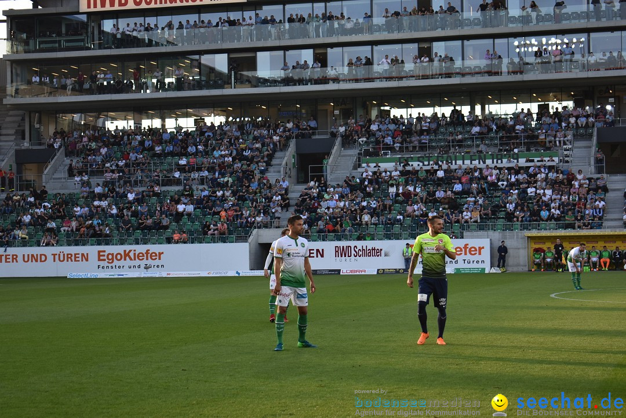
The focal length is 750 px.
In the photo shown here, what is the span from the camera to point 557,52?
51.7 metres

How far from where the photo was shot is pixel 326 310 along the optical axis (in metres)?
19.0

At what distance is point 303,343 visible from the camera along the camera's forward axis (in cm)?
1222

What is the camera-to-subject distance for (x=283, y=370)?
10.1 m

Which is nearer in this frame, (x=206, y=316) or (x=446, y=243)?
(x=446, y=243)

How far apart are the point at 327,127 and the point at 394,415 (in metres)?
51.5

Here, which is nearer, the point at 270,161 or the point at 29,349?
the point at 29,349

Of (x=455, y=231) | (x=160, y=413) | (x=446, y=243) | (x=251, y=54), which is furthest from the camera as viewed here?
(x=251, y=54)

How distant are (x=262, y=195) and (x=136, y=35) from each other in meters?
20.7

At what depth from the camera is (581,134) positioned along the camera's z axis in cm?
4850

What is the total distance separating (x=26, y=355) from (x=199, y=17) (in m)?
50.3

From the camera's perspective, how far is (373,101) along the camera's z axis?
57438mm

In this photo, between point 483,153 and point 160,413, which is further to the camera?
point 483,153

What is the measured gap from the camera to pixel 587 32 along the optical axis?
5256 cm

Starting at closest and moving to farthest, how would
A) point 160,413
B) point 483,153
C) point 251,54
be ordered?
point 160,413 → point 483,153 → point 251,54

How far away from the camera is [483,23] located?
53125 millimetres

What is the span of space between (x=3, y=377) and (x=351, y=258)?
1191 inches

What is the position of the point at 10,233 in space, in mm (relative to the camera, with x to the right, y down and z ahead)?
(-17952, 1463, 44625)

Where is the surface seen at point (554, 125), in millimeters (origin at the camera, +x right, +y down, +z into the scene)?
(15623, -5383, 48625)

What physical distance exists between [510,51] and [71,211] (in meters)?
32.1

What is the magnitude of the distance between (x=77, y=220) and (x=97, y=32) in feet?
70.3

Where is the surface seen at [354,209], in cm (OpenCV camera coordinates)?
(232, 5, 4200)

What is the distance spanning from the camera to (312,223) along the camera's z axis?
1645 inches
